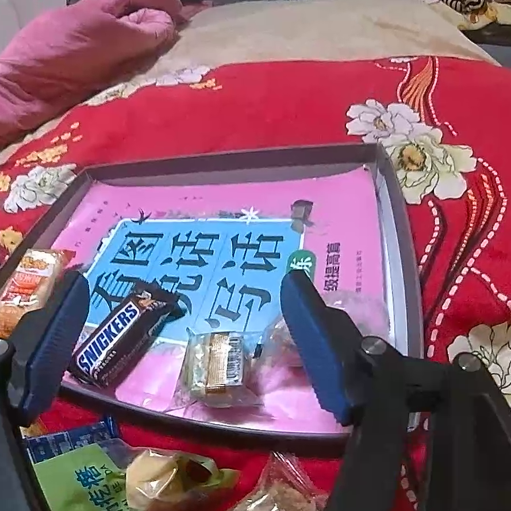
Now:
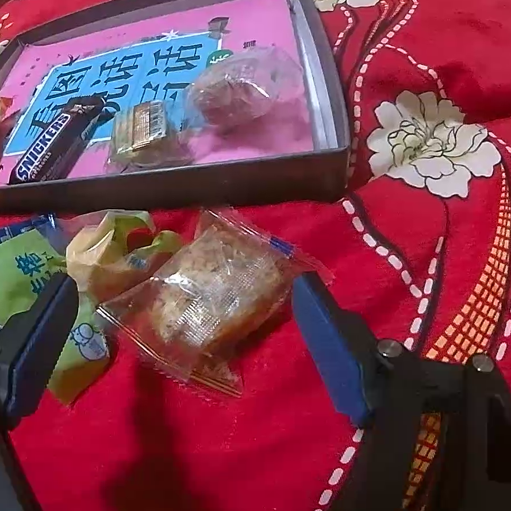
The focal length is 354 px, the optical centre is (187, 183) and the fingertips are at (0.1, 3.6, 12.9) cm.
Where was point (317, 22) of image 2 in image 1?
[405, 229]
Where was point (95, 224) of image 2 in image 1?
[156, 450]
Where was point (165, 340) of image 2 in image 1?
out of view
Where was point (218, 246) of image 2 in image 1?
out of view
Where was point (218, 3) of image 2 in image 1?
[302, 179]
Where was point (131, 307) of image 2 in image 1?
out of view
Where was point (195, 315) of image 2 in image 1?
out of view
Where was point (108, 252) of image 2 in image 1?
[169, 487]
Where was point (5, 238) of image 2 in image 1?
[64, 447]
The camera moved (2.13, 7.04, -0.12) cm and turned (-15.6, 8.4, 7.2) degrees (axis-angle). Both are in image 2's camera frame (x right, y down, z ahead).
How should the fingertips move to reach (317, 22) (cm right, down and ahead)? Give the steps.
Match in image 1: (405, 229)
Lens distortion: too large to triangulate
Depth ≈ 19.5 cm
Right of the camera ≈ 8.1 cm
Down from the camera ≈ -10.1 cm
From the fingertips = (right, down, depth) - fingertips = (8.1, -10.1, 19.5) - (0.1, 3.6, 12.9) = (8.0, -13.7, 6.6) cm
Between the fingers? no
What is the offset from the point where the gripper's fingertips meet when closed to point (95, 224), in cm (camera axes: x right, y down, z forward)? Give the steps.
Match in image 1: (156, 450)
Lens distortion: too large to triangulate
Depth ≈ 15.6 cm
Right of the camera = (x - centre x) × depth / focal length = (95 - 187) × 15.6 / 354 = -4.1 cm
Down from the camera = (y - centre y) × depth / focal length = (224 - 183) × 15.6 / 354 = 1.8 cm
From the fingertips = (right, down, depth) - fingertips = (-4.1, 1.8, 15.6) - (0.1, 3.6, 12.9) = (-4.2, -1.8, 2.7) cm
Between the fingers? no
